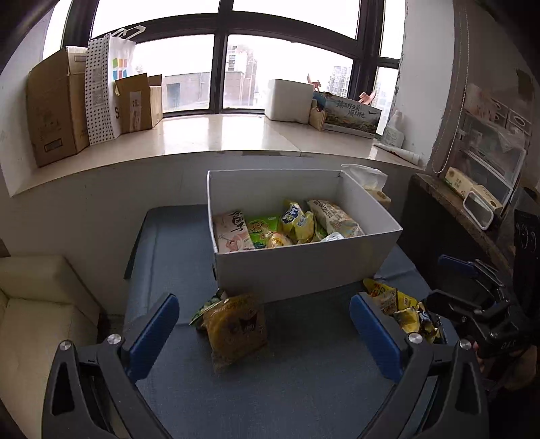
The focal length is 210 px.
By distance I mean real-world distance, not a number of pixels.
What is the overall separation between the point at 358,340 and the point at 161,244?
38.5cm

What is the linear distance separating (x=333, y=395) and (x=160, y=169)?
1.700ft

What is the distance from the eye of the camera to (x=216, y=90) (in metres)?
0.739

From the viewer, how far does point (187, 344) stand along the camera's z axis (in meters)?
0.238

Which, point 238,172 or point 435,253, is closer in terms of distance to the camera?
point 238,172

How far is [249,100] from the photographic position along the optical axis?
2.749ft

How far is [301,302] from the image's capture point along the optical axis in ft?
1.017

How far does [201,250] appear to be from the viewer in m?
0.371

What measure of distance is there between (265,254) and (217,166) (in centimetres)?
29.3

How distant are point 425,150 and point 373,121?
0.923 feet

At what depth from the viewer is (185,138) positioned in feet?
1.563

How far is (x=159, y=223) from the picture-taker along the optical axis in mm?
414

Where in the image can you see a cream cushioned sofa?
[37,304]

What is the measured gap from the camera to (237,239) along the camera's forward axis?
1.152 ft

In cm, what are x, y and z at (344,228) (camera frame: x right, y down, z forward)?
(14.7, -1.1, 37.7)

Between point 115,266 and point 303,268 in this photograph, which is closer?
point 303,268

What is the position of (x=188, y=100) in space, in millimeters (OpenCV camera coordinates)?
(-357, -609, 757)

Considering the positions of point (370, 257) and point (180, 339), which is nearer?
point (180, 339)
